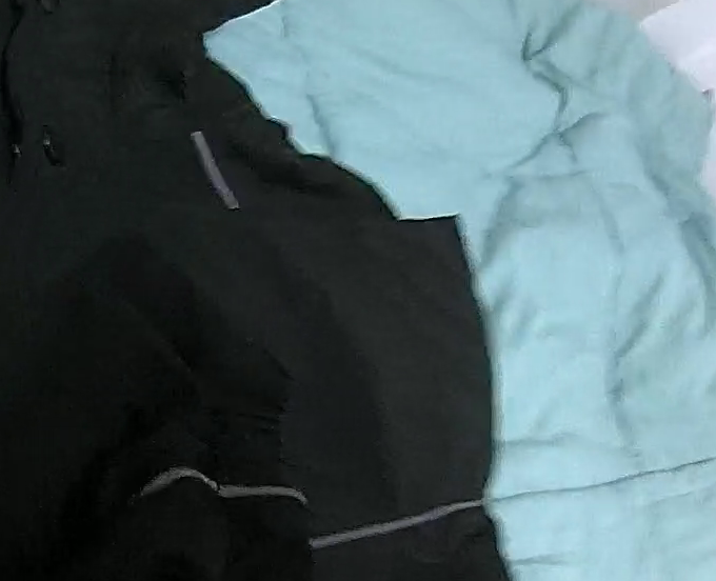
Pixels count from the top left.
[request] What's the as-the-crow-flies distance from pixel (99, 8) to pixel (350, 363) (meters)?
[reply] 0.184 meters
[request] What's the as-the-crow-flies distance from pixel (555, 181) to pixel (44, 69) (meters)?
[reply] 0.548 meters
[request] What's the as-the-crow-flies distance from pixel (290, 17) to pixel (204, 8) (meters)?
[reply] 0.173 meters
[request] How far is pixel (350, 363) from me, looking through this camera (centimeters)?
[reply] 26.6 centimeters
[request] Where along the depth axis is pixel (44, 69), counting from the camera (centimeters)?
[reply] 20.6 centimeters
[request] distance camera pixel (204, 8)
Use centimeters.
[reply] 30.5 centimeters
